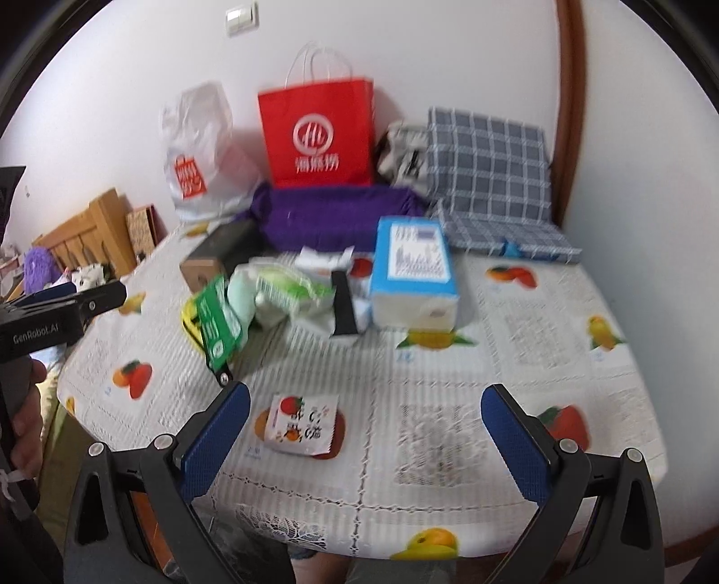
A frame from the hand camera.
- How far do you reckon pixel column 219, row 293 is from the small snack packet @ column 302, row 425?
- 18.0 cm
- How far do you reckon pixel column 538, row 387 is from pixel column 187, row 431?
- 29.1 cm
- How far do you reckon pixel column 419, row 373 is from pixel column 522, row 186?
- 44.5 cm
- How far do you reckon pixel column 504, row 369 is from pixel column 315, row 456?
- 20.2 cm
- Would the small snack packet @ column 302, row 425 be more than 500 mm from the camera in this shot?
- no
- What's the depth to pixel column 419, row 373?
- 26.1 cm
